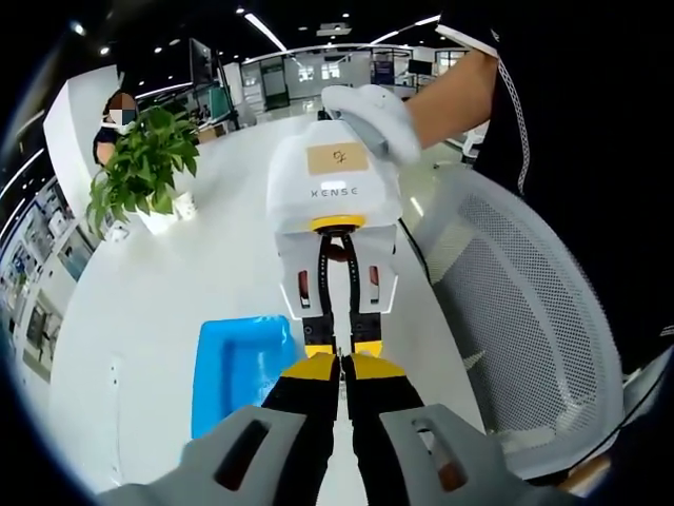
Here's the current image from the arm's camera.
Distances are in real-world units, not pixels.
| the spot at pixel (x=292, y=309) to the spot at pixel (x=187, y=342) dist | 0.256 metres |
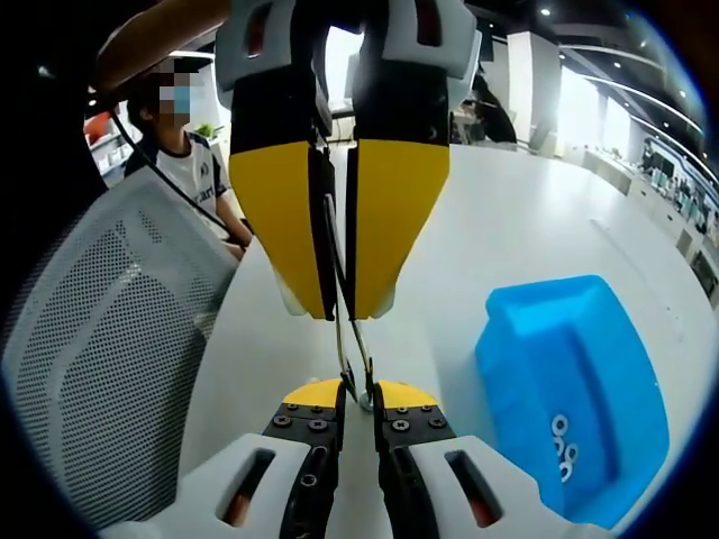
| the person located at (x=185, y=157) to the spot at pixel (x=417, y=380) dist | 0.777 metres |
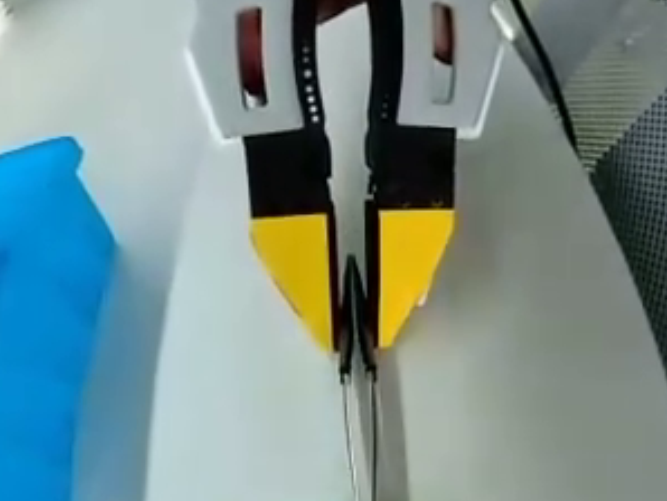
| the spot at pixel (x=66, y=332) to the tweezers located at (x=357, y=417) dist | 0.102 metres |
